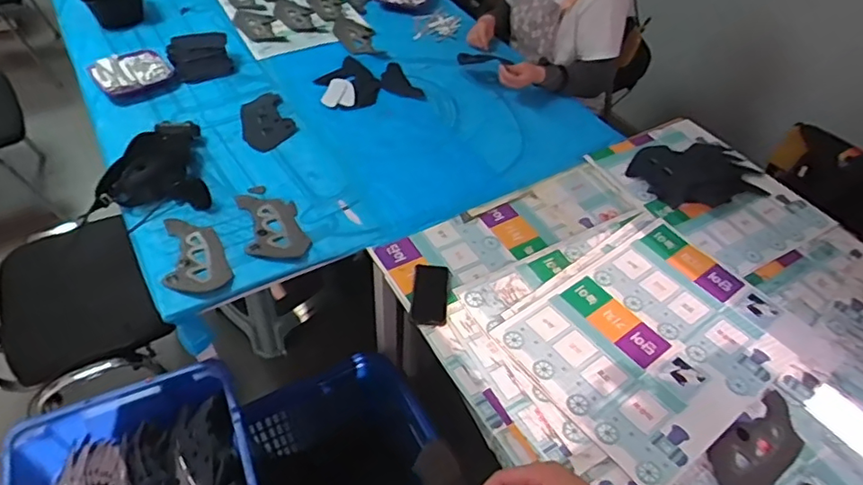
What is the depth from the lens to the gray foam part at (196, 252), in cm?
114.8
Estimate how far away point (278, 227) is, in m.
1.214
